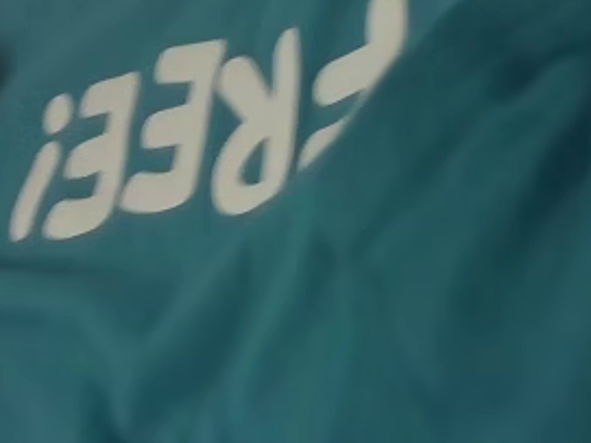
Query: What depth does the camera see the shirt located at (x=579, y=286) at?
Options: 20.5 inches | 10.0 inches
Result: 10.0 inches
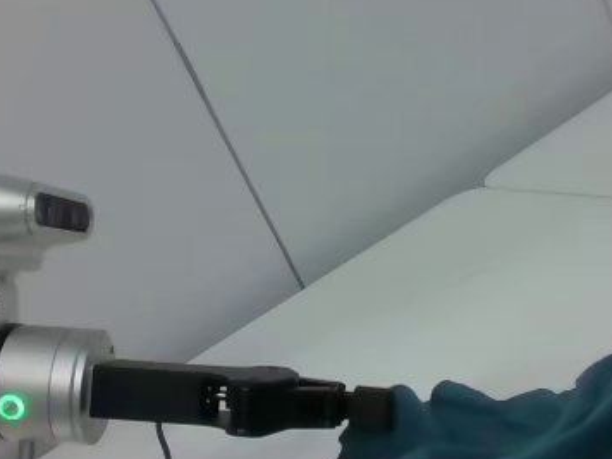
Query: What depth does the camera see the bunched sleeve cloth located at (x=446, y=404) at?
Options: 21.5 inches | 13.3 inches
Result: 21.5 inches
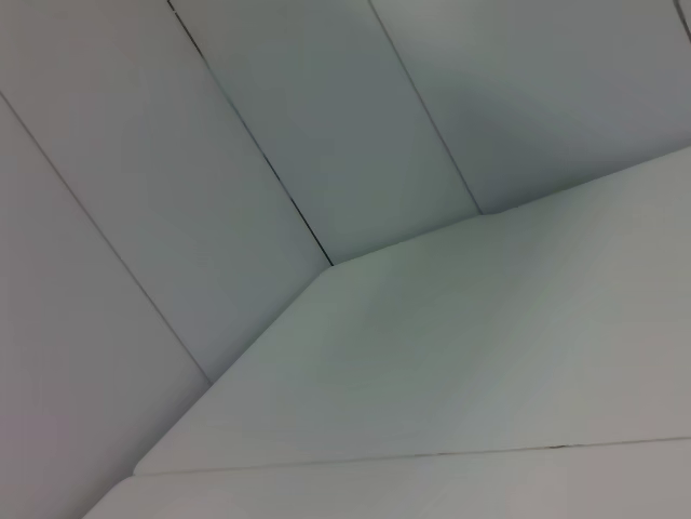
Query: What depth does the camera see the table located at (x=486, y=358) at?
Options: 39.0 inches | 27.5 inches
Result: 27.5 inches
